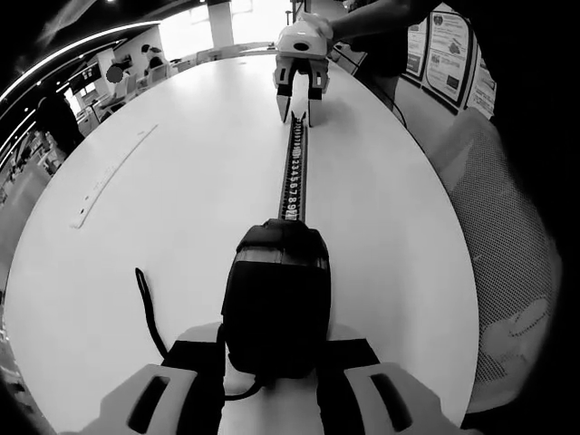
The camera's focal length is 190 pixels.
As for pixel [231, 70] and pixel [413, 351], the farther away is pixel [231, 70].
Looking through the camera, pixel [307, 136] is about 27.9 cm away.
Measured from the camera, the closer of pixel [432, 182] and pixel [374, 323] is pixel [374, 323].
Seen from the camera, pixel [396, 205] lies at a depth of 20.0 cm.
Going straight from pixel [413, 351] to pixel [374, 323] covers 5.3 cm.
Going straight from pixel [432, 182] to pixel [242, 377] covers 34.5 cm.
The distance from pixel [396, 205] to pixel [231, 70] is 102.2 cm.
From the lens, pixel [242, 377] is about 11.8 cm away.
